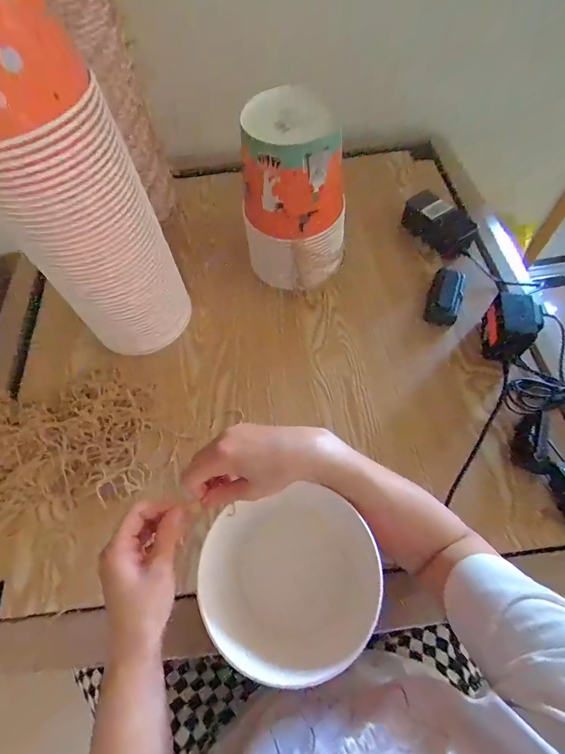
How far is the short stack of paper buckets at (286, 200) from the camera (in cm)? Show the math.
Edges: (289, 84), (295, 290)
Actual size ≈ 31.7 cm
Size in pixels = √((295 − 289)² + (290 − 84)²) = 206 px
Focal length ≈ 370 px
Depth = focal length × actual size ÷ size in pixels = 370 × 31.7 ÷ 206 = 56.9 cm
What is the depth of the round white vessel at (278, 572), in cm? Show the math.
Edges: (298, 481), (298, 689)
Actual size ≈ 22.2 cm
Size in pixels = 689 − 481 = 208 px
Depth = focal length × actual size ÷ size in pixels = 370 × 22.2 ÷ 208 = 39.5 cm
